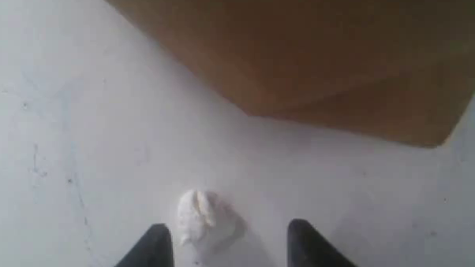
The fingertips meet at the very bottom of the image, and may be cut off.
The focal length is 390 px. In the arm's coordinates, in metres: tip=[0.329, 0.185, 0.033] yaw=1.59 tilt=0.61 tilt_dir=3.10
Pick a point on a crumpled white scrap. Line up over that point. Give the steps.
Crumpled white scrap: pixel (198, 214)
Spot straight below the gripper: (237, 259)
Error right in the picture: about -0.015 m
Error up in the picture: about 0.015 m
Picture right, in the arm's axes = (cos(yaw), sin(yaw)) = (cos(1.59), sin(1.59)) = (-0.019, 1.000)
Picture up, in the arm's axes = (-sin(yaw), cos(yaw)) = (-1.000, -0.019)
Move = error right * picture right + error up * picture up = -0.015 * (-0.019, 1.000) + 0.015 * (-1.000, -0.019) = (-0.015, -0.015) m
Target = tip + move = (0.329, 0.185) + (-0.015, -0.015) = (0.314, 0.170) m
Distance to move = sqrt((-0.015)^2 + (-0.015)^2) = 0.021 m
Lined up to begin with (within 0.02 m)? 0.021 >= 0.02, so no
